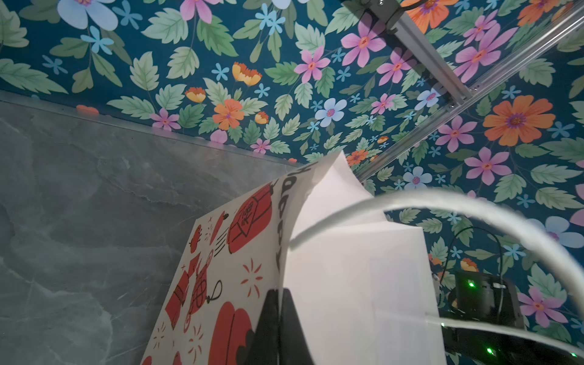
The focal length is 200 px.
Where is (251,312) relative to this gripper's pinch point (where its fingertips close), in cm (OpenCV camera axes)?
(-1.3, 0.7, 0.6)

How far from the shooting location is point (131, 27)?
0.318 m

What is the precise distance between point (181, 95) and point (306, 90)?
27.6cm

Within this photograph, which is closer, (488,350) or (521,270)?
(488,350)

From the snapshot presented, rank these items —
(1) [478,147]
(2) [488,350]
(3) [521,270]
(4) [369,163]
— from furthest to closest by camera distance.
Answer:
(4) [369,163] → (1) [478,147] → (3) [521,270] → (2) [488,350]

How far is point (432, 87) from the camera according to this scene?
555 millimetres

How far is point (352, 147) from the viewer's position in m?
0.703

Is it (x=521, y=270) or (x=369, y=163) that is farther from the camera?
(x=369, y=163)

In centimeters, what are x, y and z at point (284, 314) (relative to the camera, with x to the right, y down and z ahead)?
(0.2, 4.5, 7.7)

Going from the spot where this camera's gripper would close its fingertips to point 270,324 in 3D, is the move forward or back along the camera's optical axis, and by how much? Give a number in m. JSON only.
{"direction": "back", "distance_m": 0.021}

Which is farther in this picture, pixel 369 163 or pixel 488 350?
pixel 369 163

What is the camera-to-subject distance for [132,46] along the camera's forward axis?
33.7 cm

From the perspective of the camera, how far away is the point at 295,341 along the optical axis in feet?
0.216

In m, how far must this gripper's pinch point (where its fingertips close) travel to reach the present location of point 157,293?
0.292

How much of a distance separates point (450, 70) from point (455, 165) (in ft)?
0.887

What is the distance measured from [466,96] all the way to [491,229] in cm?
34.3

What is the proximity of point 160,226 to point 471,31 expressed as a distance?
28.89 inches

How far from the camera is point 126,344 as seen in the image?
25.9 cm

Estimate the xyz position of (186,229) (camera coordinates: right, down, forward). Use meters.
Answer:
(-0.169, 0.075, 0.371)

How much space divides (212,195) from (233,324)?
13.76 inches

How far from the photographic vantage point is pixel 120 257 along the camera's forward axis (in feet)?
0.981

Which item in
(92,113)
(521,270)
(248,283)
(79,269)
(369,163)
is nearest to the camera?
(248,283)

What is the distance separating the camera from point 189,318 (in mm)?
155

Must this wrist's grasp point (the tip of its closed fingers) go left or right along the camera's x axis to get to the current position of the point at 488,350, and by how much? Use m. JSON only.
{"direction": "right", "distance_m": 0.306}

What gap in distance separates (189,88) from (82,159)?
0.217m

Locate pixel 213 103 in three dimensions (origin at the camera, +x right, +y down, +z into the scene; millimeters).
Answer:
(-148, -169, 451)

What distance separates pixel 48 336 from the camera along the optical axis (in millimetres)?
229
